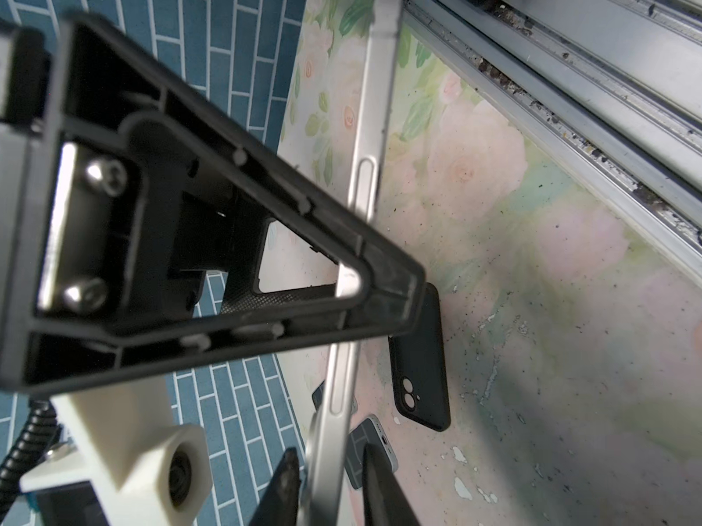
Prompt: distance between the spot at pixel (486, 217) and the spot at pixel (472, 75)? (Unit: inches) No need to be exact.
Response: 4

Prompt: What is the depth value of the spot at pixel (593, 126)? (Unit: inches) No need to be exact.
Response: 8

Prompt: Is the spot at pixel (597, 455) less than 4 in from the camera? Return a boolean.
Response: False

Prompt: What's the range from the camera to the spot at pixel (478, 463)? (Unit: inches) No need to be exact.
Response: 11

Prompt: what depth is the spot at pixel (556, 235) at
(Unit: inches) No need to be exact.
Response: 9

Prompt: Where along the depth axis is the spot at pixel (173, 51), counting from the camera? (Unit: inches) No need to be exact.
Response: 20

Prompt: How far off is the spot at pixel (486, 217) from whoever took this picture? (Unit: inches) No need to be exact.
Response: 10

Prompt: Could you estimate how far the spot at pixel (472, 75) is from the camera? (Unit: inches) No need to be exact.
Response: 11

